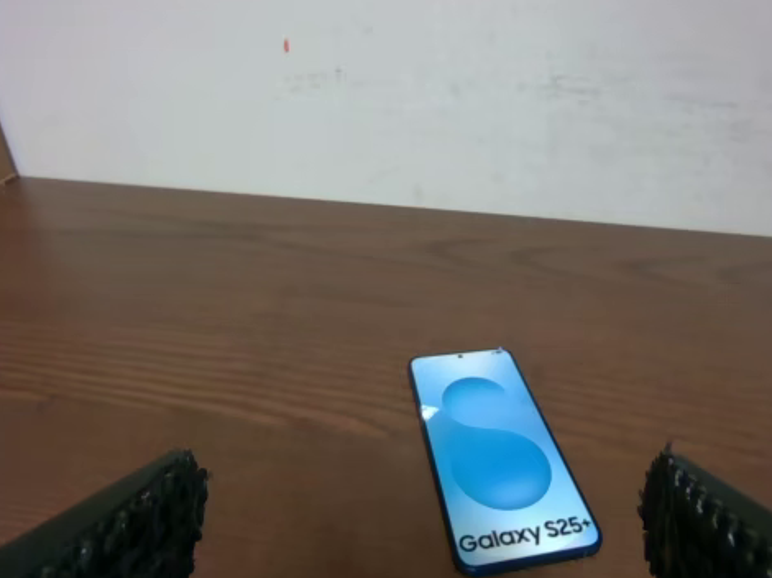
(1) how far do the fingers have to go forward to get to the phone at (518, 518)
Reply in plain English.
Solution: Around 4.8 inches to go.
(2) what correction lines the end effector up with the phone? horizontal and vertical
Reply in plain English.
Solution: Translate 1.8 inches right and 5.9 inches down.
